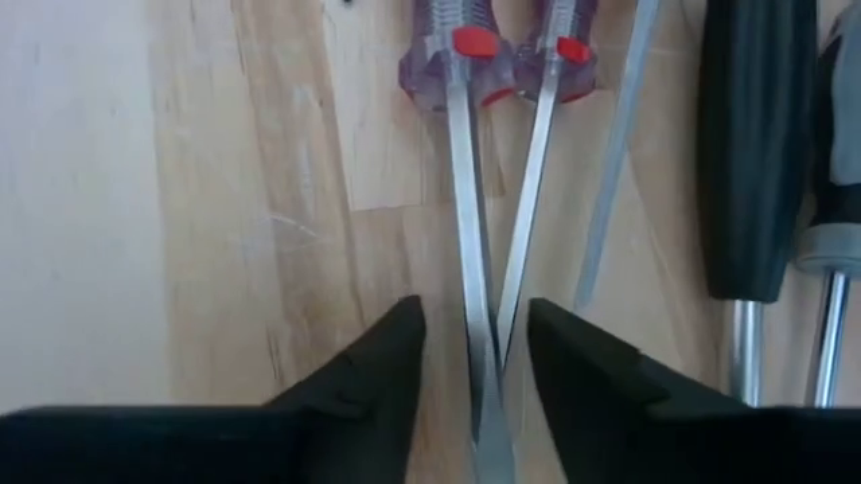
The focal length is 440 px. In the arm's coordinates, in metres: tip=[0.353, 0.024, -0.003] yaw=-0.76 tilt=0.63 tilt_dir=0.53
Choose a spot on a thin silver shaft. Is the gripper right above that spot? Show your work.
Thin silver shaft: pixel (836, 295)
Spot straight below the gripper: (477, 318)
Gap right in the image: about 0.106 m
Gap up in the image: about 0.008 m
Image right, in the arm's axes = (cos(yaw), sin(yaw)) = (cos(-0.76), sin(-0.76)) = (0.725, -0.689)
Image up, in the arm's axes = (-sin(yaw), cos(yaw)) = (0.689, 0.725)
Move = gap right * image right + gap up * image up = 0.106 * (0.725, -0.689) + 0.008 * (0.689, 0.725) = (0.082, -0.067) m
Goal = tip + move = (0.353, 0.024) + (0.082, -0.067) = (0.435, -0.043) m
Distance to move = sqrt(0.082^2 + (-0.067)^2) = 0.106 m
Lined up (within 0.02 m)? 0.106 >= 0.02, so no
